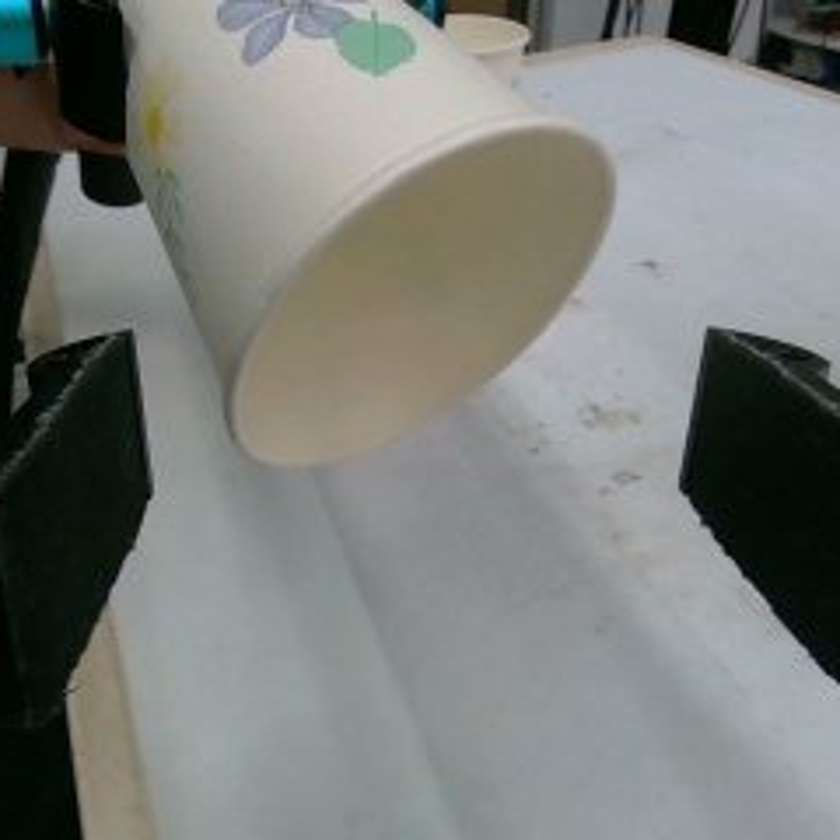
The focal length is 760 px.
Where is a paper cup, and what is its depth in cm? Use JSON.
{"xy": [379, 201], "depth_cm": 8.9}
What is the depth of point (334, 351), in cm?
11.1
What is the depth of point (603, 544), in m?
0.225
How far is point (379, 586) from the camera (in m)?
0.219
